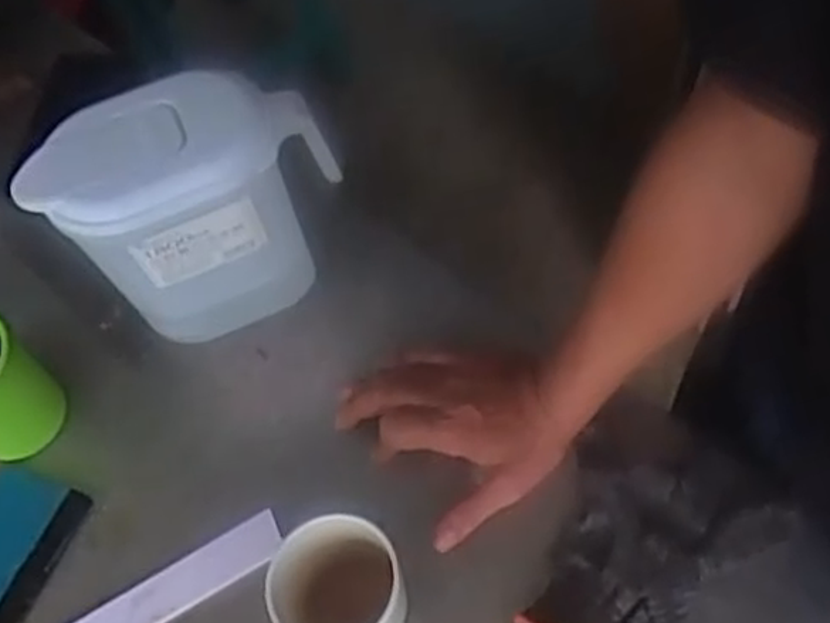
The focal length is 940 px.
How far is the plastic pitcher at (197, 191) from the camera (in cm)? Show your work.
Edge pixels: (86, 105), (301, 299)
Real span ≈ 19.9 cm
Apparent span = √((301 - 86)² + (299 - 105)²) = 290 px
Distance from the camera = focal length × real span / apparent span = 940 × 19.9 / 290 = 64.5 cm
